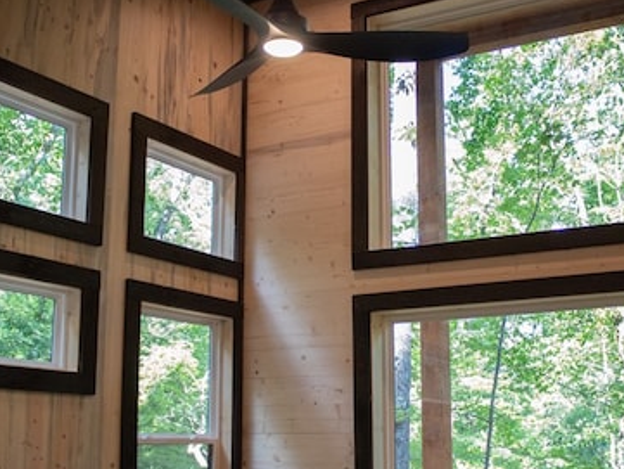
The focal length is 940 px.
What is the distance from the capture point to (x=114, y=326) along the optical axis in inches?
188

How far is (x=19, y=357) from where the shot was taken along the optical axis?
14.3 feet

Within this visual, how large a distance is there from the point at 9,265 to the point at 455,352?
7.75 ft

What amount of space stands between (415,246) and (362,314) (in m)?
0.48

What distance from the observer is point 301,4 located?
5901mm

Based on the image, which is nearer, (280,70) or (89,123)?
(89,123)

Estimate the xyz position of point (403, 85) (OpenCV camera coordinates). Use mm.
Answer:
(543, -878, 5615)

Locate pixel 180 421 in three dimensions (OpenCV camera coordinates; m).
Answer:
(-0.73, 1.04, 5.22)

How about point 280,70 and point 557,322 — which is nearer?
point 557,322

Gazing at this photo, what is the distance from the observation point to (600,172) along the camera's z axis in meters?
4.88

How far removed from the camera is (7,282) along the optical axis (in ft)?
14.2

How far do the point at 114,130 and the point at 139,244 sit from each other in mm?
604

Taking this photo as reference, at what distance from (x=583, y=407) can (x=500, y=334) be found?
1.91 feet

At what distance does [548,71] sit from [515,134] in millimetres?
378

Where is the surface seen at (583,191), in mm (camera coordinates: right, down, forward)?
(1415, -225, 4894)

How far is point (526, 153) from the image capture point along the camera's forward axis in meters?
5.14

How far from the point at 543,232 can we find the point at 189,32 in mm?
2363

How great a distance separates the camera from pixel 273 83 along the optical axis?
591 cm

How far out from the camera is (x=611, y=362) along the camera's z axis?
4.69 metres

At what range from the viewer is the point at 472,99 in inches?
212
